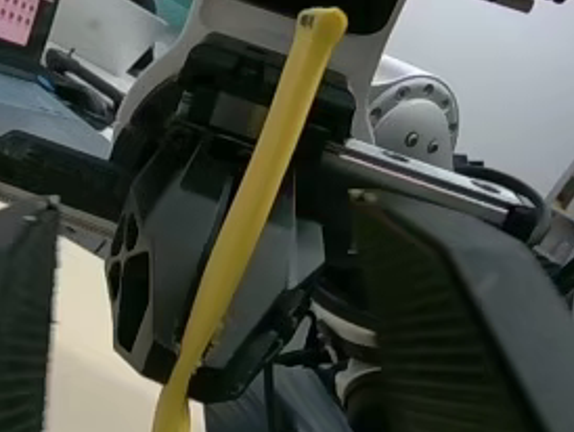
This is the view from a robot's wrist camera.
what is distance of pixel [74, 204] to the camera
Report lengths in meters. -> 0.188 m
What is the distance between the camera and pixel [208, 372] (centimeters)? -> 11.7 cm
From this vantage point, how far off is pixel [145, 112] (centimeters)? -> 19.5 cm
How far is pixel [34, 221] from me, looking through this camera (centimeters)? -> 8.6 cm
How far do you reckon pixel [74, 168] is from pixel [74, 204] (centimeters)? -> 0.8 cm
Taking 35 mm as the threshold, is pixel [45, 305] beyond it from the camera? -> yes
